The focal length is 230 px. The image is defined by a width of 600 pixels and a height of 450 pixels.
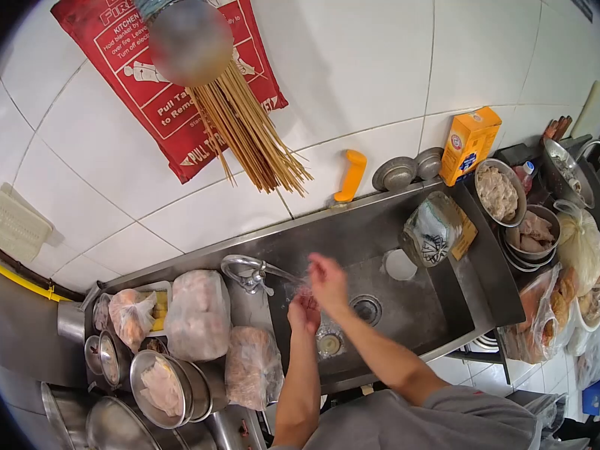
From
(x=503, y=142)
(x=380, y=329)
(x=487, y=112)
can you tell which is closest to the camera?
(x=487, y=112)

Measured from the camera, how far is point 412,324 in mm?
638

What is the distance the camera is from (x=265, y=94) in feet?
0.739

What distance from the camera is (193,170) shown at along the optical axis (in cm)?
24.5

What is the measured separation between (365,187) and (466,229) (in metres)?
0.291

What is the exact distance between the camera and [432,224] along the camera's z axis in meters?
0.440

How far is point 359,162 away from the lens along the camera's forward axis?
38.2 cm

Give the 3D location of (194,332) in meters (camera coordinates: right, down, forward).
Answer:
(-0.238, 0.236, 0.441)

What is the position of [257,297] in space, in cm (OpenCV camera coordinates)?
(-11.5, 19.6, 60.1)

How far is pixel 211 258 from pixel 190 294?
4.46 inches

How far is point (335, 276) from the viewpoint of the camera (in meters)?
0.438

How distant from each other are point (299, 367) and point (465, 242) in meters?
0.497

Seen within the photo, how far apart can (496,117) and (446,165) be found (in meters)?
0.171

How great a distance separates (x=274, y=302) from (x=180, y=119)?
0.682 meters

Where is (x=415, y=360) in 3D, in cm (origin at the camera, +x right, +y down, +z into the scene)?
(19.9, 23.7, 31.8)

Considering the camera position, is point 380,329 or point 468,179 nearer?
point 468,179

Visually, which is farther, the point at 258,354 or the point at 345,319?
the point at 258,354

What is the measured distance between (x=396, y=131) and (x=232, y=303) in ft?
1.939

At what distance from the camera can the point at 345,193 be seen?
18.42 inches

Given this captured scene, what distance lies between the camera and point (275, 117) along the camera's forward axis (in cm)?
29.4

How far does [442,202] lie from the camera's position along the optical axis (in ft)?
1.586

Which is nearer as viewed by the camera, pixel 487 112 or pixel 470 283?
pixel 487 112

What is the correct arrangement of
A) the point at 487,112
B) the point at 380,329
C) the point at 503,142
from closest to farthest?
the point at 487,112 < the point at 503,142 < the point at 380,329
